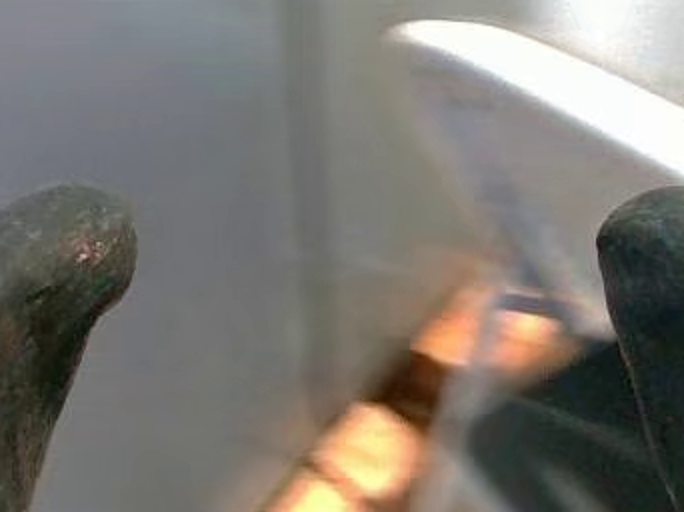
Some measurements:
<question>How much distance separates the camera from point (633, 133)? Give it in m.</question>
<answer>0.289m</answer>
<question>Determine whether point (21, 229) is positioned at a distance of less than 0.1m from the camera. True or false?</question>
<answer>true</answer>
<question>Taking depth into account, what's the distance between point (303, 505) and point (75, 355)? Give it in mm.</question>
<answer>786mm</answer>
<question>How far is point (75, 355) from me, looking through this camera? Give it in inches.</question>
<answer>3.3in</answer>
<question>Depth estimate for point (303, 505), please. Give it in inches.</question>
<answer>32.8in</answer>
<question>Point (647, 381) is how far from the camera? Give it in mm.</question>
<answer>93mm</answer>
